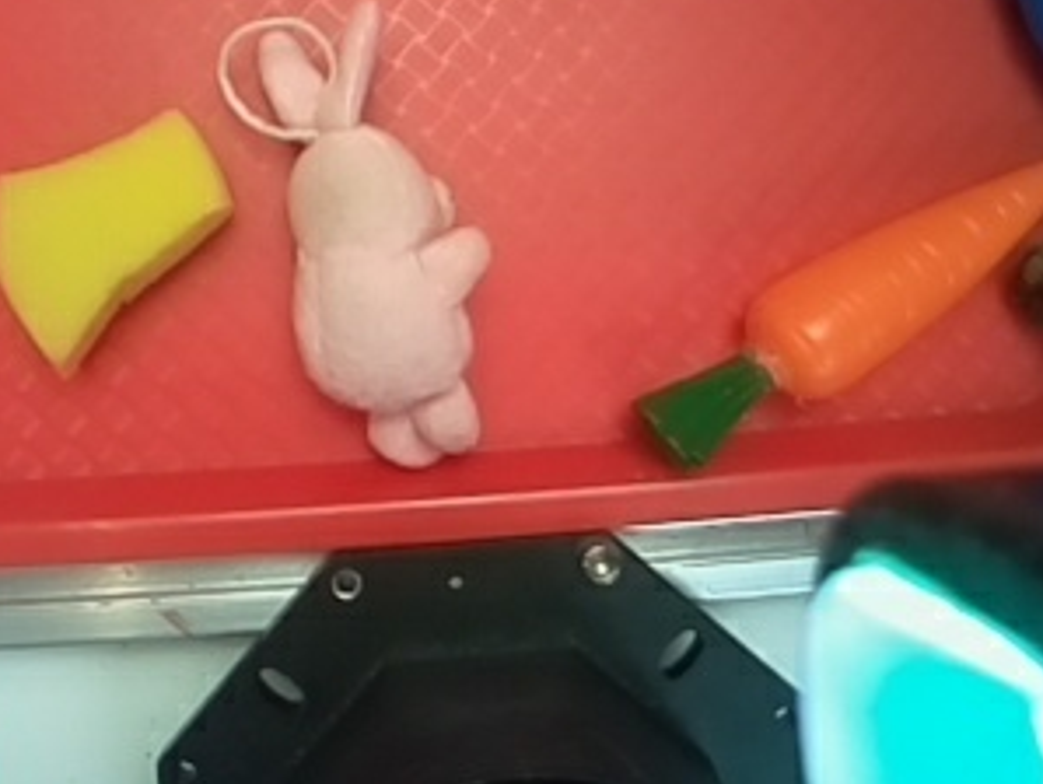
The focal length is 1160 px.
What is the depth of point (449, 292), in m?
0.263
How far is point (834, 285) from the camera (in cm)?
26.9
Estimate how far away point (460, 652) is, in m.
0.267
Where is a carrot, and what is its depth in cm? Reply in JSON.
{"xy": [845, 313], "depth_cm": 26.7}
